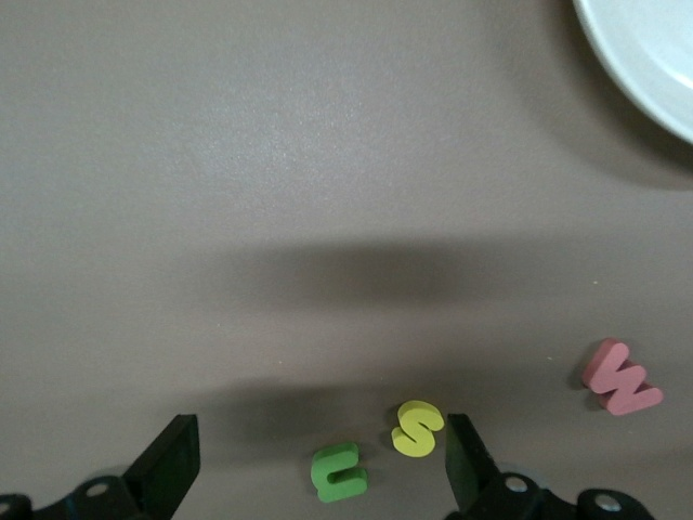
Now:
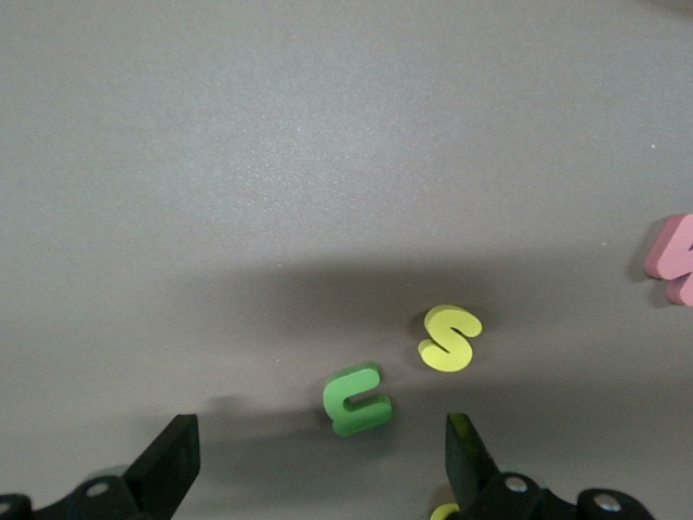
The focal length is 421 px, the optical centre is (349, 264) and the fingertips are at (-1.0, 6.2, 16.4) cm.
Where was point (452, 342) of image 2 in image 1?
[418, 434]
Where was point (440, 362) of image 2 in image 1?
[408, 449]
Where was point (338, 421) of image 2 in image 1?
[322, 491]
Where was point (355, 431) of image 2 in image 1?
[336, 499]
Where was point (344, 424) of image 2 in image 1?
[327, 493]
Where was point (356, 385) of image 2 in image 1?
[338, 464]
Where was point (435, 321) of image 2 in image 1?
[406, 416]
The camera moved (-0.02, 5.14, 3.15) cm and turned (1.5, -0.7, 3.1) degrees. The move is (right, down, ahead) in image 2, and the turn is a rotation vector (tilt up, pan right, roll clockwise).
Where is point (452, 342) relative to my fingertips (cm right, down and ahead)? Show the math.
Same point in image 1: (418, 434)
Lens distortion: small
With the camera's turn undone = (418, 434) rotated by (-1.5, 0.7, -3.1) degrees = (434, 443)
Shift in y = 443 - 342 = 101 px
Pixels from centre = 443 - 264 = 179 px
Depth = (focal length * move down - pixels from centre * move ahead) / shift = (421 * 5.14 - 179 * 3.15) / 101 = (2163.94 - 563.85) / 101 = 1600.09 / 101 = 15.8 cm
Right of the camera = (x - centre x) * depth / focal length = (452 - 349) * 15.8 / 421 = 3.9 cm
Down from the camera = (y - centre y) * depth / focal length = (342 - 264) * 15.8 / 421 = 2.9 cm
Offset = (right, down, depth) - fingertips = (3.9, 2.9, 15.8) - (-1.0, 6.2, 16.4) = (4.9, -3.3, -0.6) cm
If I closed now, would that point be between the fingertips? no
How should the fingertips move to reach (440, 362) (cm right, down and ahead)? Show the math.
Same point in image 1: (408, 449)
Lens distortion: small
With the camera's turn undone = (408, 449) rotated by (-1.5, 0.7, -3.1) degrees = (424, 459)
Shift in y = 459 - 362 = 97 px
Pixels from centre = 459 - 264 = 195 px
Depth = (focal length * move down - pixels from centre * move ahead) / shift = (421 * 5.14 - 195 * 3.15) / 97 = (2163.94 - 614.25) / 97 = 1549.69 / 97 = 16.0 cm
Right of the camera = (x - centre x) * depth / focal length = (440 - 349) * 16.0 / 421 = 3.5 cm
Down from the camera = (y - centre y) * depth / focal length = (362 - 264) * 16.0 / 421 = 3.7 cm
Offset = (right, down, depth) - fingertips = (3.5, 3.7, 16.0) - (-1.0, 6.2, 16.4) = (4.5, -2.5, -0.4) cm
If I closed now, would that point be between the fingertips? no
